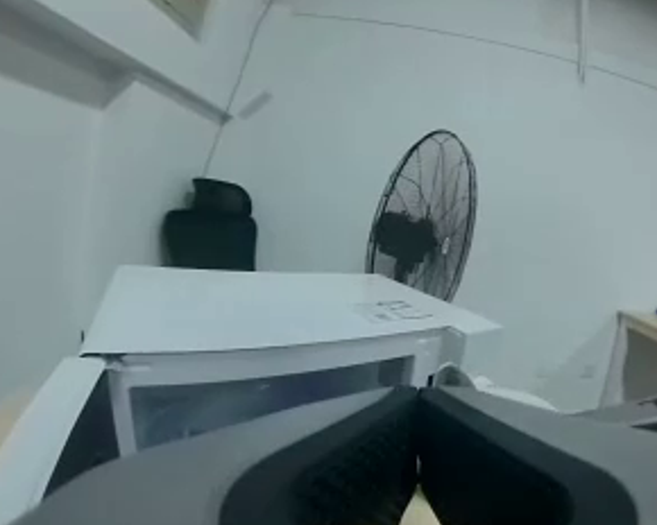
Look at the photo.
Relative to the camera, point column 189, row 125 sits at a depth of 1.4 meters.
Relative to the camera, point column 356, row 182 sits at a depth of 1.7 meters.
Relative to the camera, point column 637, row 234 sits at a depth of 1.5 meters.
